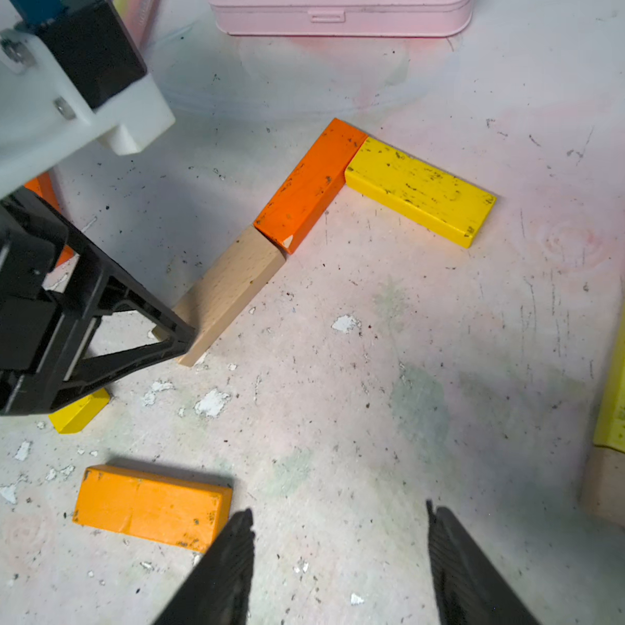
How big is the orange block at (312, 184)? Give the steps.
Actual size: about 9.0 cm
Opposite edges: (271, 240), (355, 128)
Apparent size = sqrt((355 - 271)^2 + (240 - 128)^2) = 140 px
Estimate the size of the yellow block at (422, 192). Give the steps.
Actual size: about 8.9 cm
Opposite edges: (353, 158), (483, 223)
Apparent size = sqrt((483 - 353)^2 + (223 - 158)^2) = 145 px
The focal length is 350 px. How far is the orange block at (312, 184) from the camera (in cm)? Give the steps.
Distance = focal length * actual size / apparent size = 350 * 9.0 / 140 = 22.5 cm
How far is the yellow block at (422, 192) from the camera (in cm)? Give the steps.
Distance = focal length * actual size / apparent size = 350 * 8.9 / 145 = 21.5 cm
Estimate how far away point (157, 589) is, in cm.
19.6
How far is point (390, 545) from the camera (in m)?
0.182
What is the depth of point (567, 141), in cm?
22.2
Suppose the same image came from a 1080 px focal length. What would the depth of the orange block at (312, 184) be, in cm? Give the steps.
Distance = focal length * actual size / apparent size = 1080 * 9.0 / 140 = 69.4 cm
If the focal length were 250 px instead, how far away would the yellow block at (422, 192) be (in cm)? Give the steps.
Distance = focal length * actual size / apparent size = 250 * 8.9 / 145 = 15.3 cm
